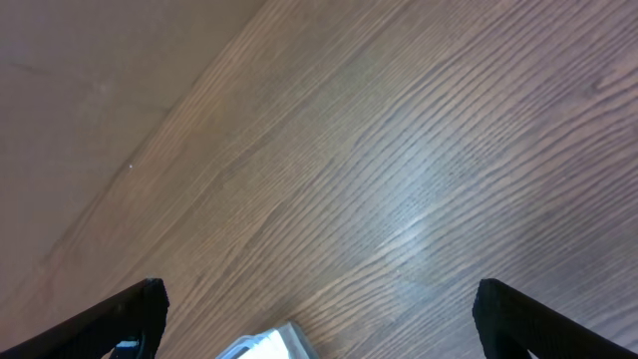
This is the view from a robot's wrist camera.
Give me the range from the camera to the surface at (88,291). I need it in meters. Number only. 0.586
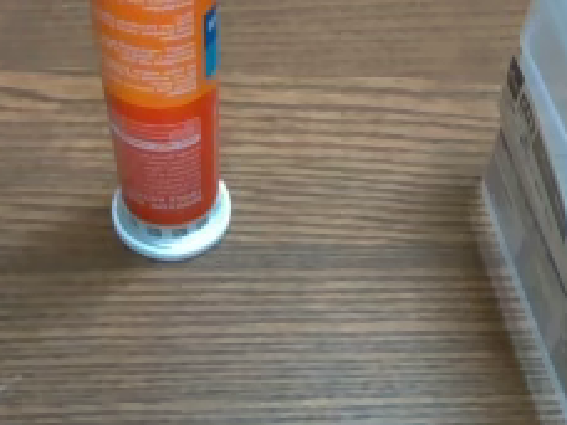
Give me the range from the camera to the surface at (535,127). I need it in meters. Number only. 0.202
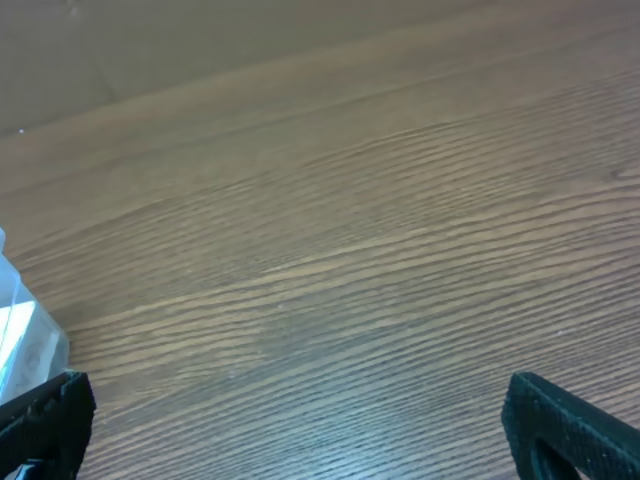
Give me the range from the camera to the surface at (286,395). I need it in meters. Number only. 0.242
